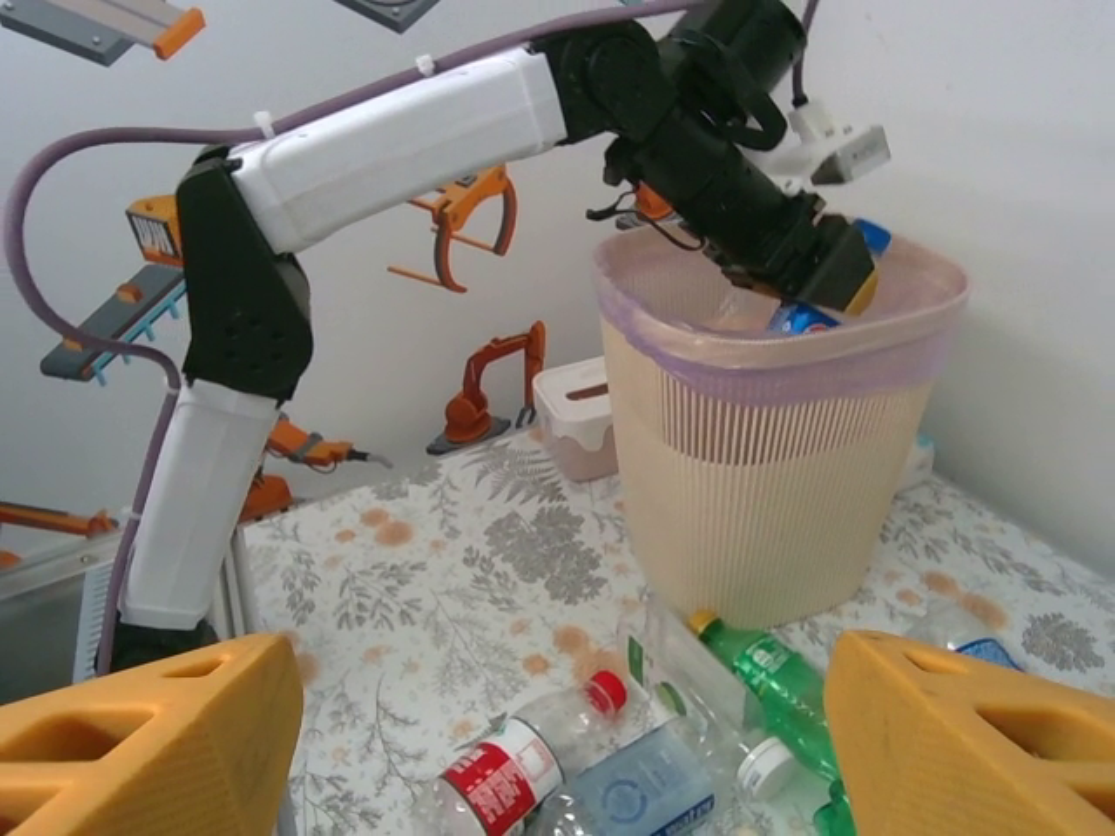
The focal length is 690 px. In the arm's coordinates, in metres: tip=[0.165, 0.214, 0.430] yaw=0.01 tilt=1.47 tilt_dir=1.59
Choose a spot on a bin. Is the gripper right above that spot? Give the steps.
Bin: at (763, 443)
Spot straight below the gripper: below the picture
Gap right in the picture ~ 0.127 m
Gap up in the picture ~ 0.321 m
Picture right, in the arm's axes = (cos(yaw), sin(yaw)) = (cos(0.01), sin(0.01)) = (1.000, 0.010)
Picture up, in the arm's axes = (-sin(yaw), cos(yaw)) = (-0.010, 1.000)
Move = gap right * picture right + gap up * picture up = 0.127 * (1.000, 0.010) + 0.321 * (-0.010, 1.000) = (0.124, 0.322) m
Goal = tip + move = (0.165, 0.214) + (0.124, 0.322) = (0.289, 0.536) m
Distance to move = sqrt(0.124**2 + 0.322**2) = 0.345 m
Lined up (within 0.02 m)? 0.345 >= 0.02, so no
